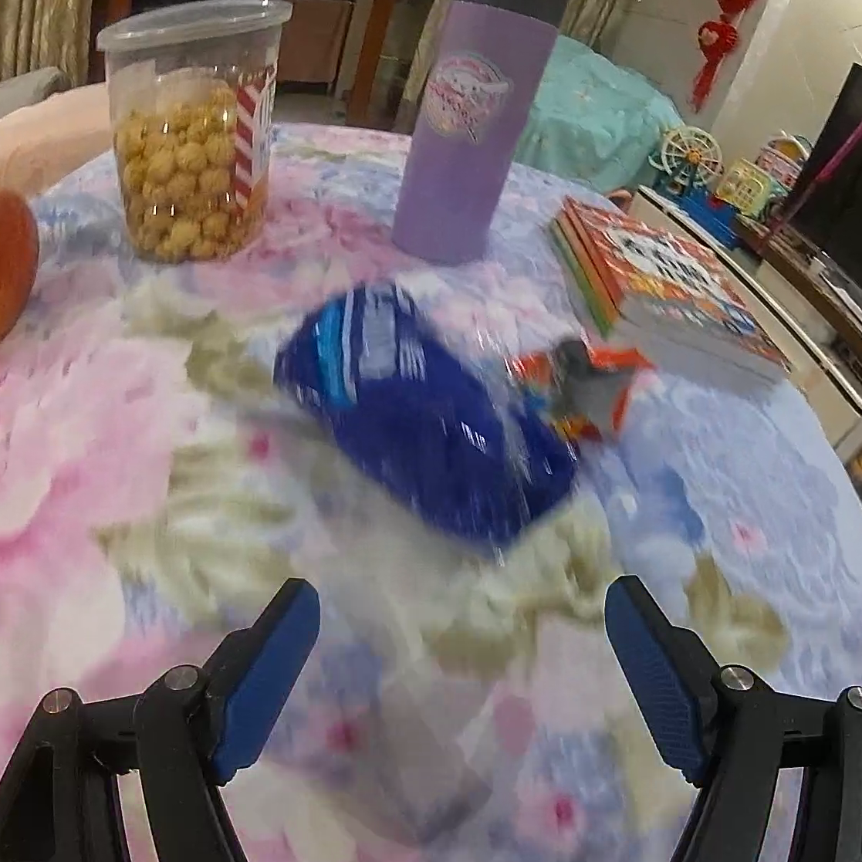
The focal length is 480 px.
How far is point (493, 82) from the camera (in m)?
0.19
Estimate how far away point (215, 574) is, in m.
0.13
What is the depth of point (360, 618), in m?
0.13
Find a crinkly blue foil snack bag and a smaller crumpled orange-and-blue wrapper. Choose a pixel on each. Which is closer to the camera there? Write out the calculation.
Crinkly blue foil snack bag: pixel (420, 416), depth ≈ 12.7 cm
Smaller crumpled orange-and-blue wrapper: pixel (586, 389), depth ≈ 18.7 cm
Depths: 12.7 < 18.7
Closer to the camera: crinkly blue foil snack bag
